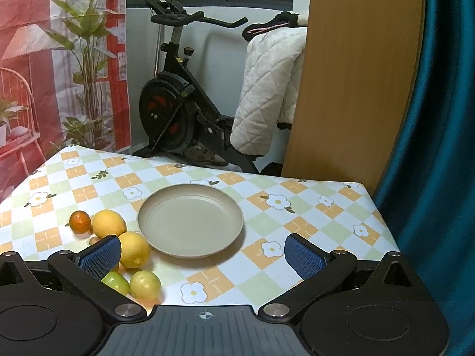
(1) What's the distance to the green fruit seen at (123,284) from the camera position, in centimeters? Answer in JSON.
Solution: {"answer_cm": 32.1}
(2) How wide is the plate seen at (186,221) from the gripper's point of view, in centimeters? Answer in JSON.
Solution: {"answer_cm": 19.6}
(3) Of the plate seen at (186,221) and the lemon seen at (108,222), which lies nearer to the camera? Answer in JSON.
Solution: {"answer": "lemon"}
(4) If I'm looking through this camera, how far away is the exercise bike, in centimeters? Answer in JSON.
Solution: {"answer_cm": 140.0}
(5) What distance is the white quilted cover from the camera at, in centimeters? Answer in JSON.
Solution: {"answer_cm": 76.9}
